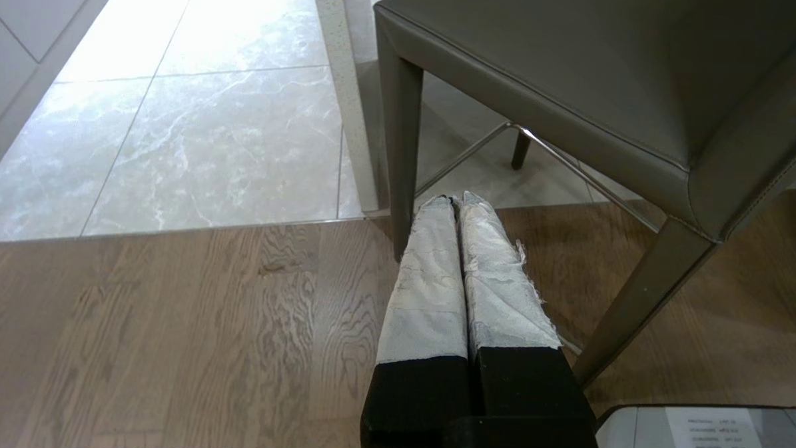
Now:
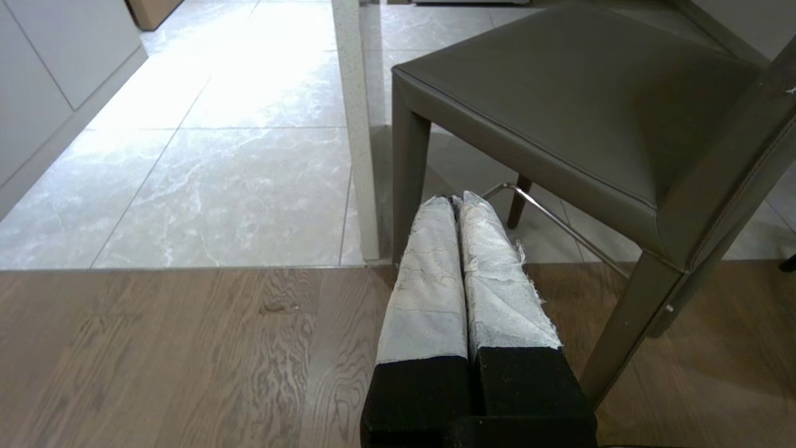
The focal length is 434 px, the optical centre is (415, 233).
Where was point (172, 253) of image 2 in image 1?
[163, 215]
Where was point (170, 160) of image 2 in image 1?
[150, 113]
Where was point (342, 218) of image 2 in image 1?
[336, 167]
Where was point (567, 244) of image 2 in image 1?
[576, 184]
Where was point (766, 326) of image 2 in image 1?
[783, 261]
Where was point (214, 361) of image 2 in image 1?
[217, 325]
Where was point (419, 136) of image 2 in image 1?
[411, 84]
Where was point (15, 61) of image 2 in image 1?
out of view
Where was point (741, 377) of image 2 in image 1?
[754, 316]
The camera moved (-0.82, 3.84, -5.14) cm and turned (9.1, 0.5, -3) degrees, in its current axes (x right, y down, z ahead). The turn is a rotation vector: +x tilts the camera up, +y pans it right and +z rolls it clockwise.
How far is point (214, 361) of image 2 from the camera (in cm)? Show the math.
In image 1: (217, 325)
Lens distortion: small
With the camera's turn undone = (217, 325) rotated by (-9.1, -0.5, 3) degrees = (196, 389)
Parallax in y = 389 − 361 = 28 px
Pixels from centre = 389 − 233 = 156 px
Depth = (focal length × move down − pixels from centre × move ahead) ÷ parallax = (434 × 3.84 − 156 × (-5.14)) ÷ 28 = (1666.56 − (-801.84)) ÷ 28 = 2468.4 ÷ 28 = 88.2 cm
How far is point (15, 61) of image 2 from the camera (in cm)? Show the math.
In image 1: out of view, so can't triangulate
Estimated depth ≈ 119.0 cm
